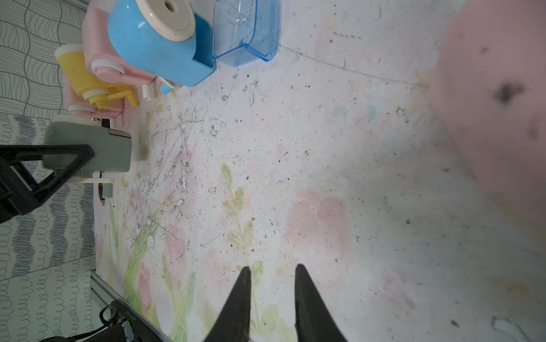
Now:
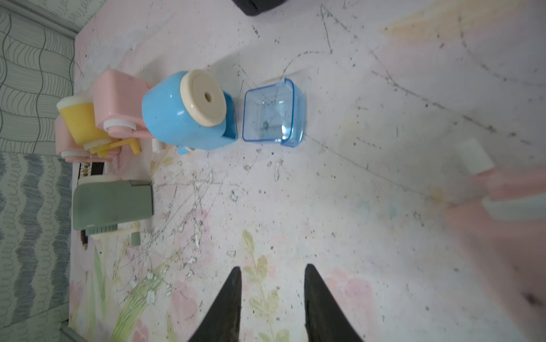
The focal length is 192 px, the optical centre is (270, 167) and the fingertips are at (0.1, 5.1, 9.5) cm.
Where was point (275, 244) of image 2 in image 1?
[251, 173]
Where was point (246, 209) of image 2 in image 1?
[224, 142]
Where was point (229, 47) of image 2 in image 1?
out of view
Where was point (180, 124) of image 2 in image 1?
[144, 39]
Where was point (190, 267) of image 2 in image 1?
[179, 209]
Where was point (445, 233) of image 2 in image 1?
[434, 127]
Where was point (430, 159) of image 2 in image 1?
[420, 35]
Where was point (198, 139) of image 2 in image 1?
[167, 61]
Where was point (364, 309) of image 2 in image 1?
[337, 230]
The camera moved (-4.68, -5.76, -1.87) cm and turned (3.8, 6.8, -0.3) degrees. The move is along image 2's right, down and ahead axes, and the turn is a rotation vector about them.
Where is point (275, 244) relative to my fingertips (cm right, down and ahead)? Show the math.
Match in image 1: (251, 173)
Lens distortion: small, but non-square pixels can throw off triangulation
Estimated depth: about 20.3 cm
Right of the camera: about 0.6 cm
Down from the camera: about 7.6 cm
Offset = (right, down, depth) - fingertips = (0.6, 7.6, 20.3) - (0.1, 5.1, 9.5) = (0.5, 2.5, 10.8) cm
Between the fingers? no
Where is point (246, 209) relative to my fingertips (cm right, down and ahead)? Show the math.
Match in image 1: (224, 142)
Lens distortion: small, but non-square pixels can throw off triangulation
Estimated depth: about 22.3 cm
Right of the camera: about -2.8 cm
Down from the camera: about 4.6 cm
Offset = (right, down, depth) - fingertips = (-2.8, 4.6, 22.3) - (0.1, 5.1, 9.5) = (-2.9, -0.5, 12.8) cm
Between the fingers? no
